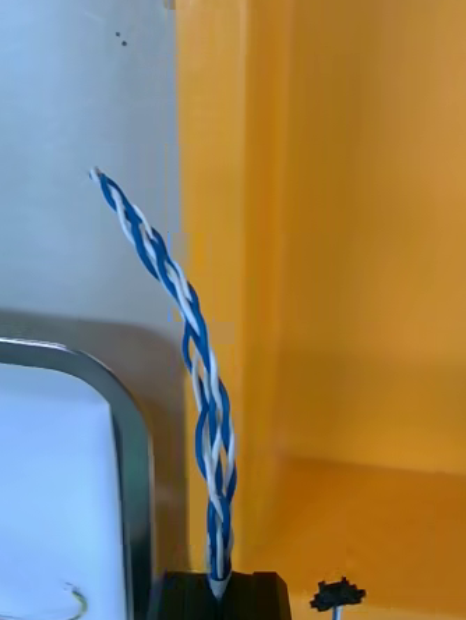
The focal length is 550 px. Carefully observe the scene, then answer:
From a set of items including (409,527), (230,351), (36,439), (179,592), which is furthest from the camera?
(36,439)

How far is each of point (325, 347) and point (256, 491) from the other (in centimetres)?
6.1

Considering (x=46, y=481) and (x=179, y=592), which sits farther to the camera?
(x=46, y=481)

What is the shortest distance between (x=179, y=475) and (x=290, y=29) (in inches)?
7.46

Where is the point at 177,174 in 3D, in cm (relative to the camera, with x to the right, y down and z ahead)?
(-2.0, -4.9, 19.9)

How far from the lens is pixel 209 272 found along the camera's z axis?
0.14 metres

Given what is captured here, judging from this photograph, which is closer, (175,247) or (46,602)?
(175,247)

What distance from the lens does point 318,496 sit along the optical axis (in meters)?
0.22

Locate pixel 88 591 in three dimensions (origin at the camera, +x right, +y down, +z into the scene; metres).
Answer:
(-0.078, 0.153, 0.292)

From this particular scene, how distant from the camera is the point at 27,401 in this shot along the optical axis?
0.25 m

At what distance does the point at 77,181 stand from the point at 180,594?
0.16 metres

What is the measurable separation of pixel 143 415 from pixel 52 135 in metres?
0.11

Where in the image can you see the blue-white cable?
[194,364]

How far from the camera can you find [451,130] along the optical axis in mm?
178

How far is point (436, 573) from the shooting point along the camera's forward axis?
187 millimetres

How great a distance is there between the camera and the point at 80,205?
21.0 centimetres

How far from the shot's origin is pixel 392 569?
0.619 ft

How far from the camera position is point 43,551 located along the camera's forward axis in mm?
286
